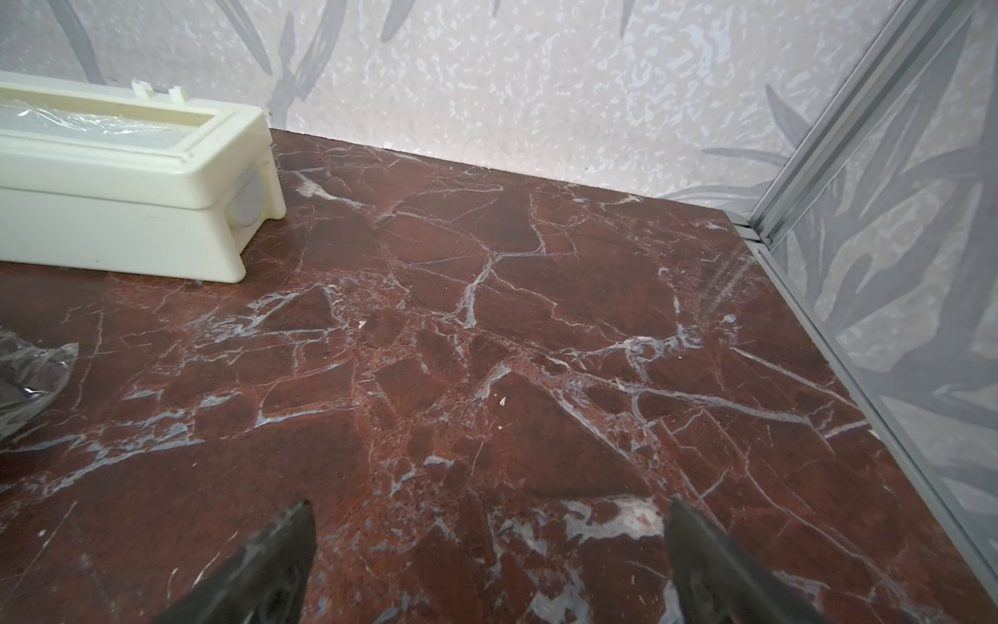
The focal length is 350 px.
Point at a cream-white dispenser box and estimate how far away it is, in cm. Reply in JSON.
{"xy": [135, 195], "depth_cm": 18.6}
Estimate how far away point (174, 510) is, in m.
0.150
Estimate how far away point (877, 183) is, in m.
0.337
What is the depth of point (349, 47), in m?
0.369
